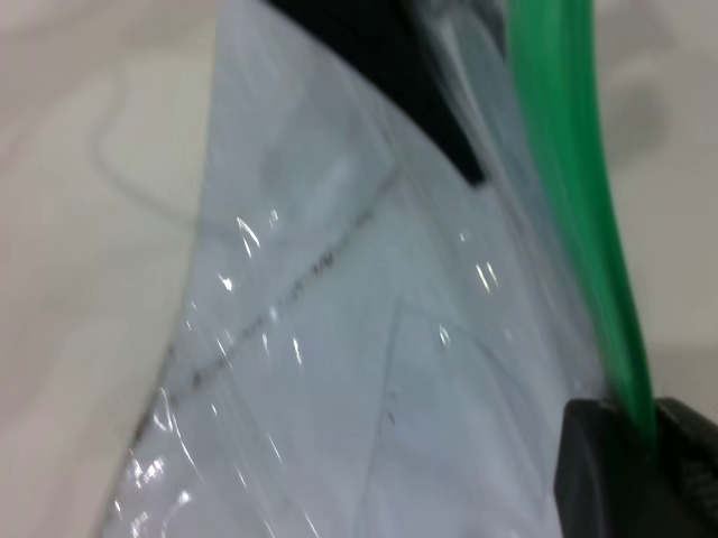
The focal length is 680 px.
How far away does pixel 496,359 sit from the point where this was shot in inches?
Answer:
10 inches
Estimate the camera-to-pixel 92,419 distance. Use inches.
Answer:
12 inches
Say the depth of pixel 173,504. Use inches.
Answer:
11 inches
